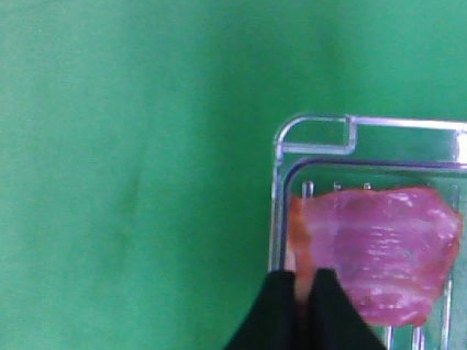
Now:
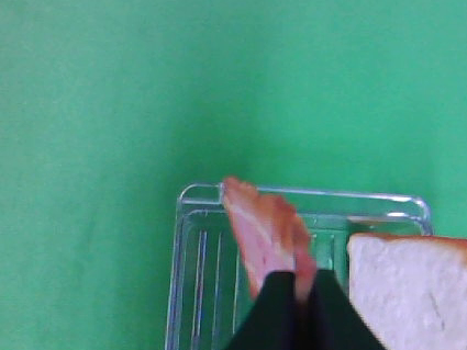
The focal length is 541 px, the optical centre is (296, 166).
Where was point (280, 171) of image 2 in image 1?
[431, 85]
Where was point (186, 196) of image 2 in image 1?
[289, 141]
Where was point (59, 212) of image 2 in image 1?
[86, 152]
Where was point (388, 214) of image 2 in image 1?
out of view
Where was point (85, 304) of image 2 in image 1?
[133, 292]
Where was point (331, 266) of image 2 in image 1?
out of view
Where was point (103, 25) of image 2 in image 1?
out of view
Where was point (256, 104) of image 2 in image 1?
out of view
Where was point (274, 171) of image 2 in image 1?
[421, 85]
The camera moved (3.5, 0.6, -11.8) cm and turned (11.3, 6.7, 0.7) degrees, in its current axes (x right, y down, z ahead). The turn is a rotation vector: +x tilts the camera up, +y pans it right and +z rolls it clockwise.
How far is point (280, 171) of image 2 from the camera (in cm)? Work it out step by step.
In image 1: (431, 85)
Lens distortion: small
Without the rotation = (431, 85) rotated by (-11.3, -6.7, -0.7) degrees = (364, 192)
Shift in x = 364 - 280 = 84 px
Pixels from centre = 364 - 296 = 68 px
Depth = (focal length × move right - pixels from centre × move ahead) / shift = (541 × 3.5 - 68 × (-11.8)) / 84 = (1893.5 - (-802.4)) / 84 = 2695.9 / 84 = 32.1 cm
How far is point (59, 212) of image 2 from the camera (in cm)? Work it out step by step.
In image 1: (86, 152)
Lens distortion: small
Without the rotation = (86, 152) rotated by (-11.3, -6.7, -0.7) degrees = (6, 265)
Shift in x = 6 - 59 = -53 px
Pixels from centre = 6 - 296 = -290 px
Depth = (focal length × move right - pixels from centre × move ahead) / shift = (541 × 3.5 - (-290) × (-11.8)) / (-53) = (1893.5 - 3422) / (-53) = -1528.5 / (-53) = 28.8 cm
